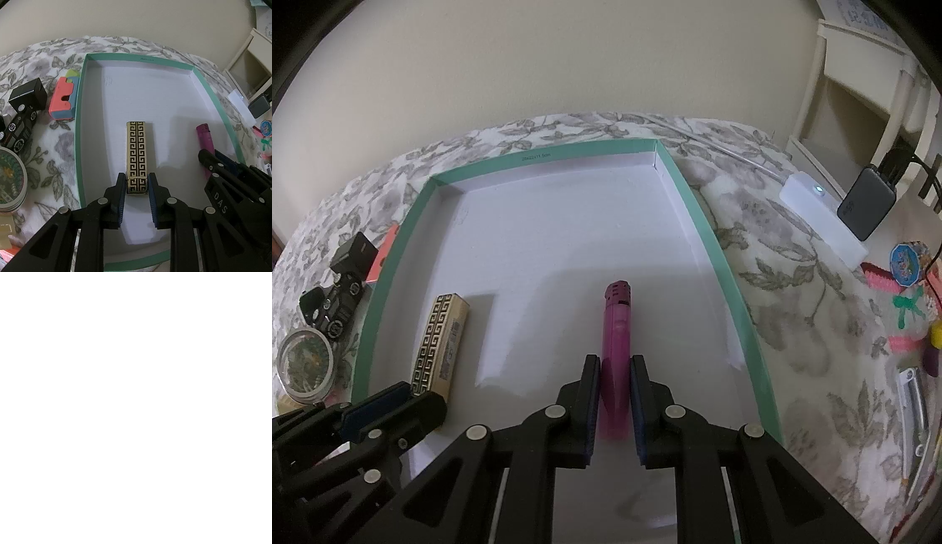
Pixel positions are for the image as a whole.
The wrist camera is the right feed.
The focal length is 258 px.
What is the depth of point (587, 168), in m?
0.225
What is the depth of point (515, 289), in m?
0.158
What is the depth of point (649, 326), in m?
0.145
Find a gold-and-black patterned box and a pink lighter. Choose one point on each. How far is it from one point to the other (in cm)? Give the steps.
Gold-and-black patterned box: at (440, 344), depth ≈ 12.1 cm
Pink lighter: at (615, 335), depth ≈ 12.2 cm
Gap in the image plane ≈ 10.0 cm
Depth gap = 12.2 - 12.1 = 0.1 cm
Straight-line distance = √(gap in the image plane² + depth gap²) = √(10.0² + 0.1²) = 10.0 cm
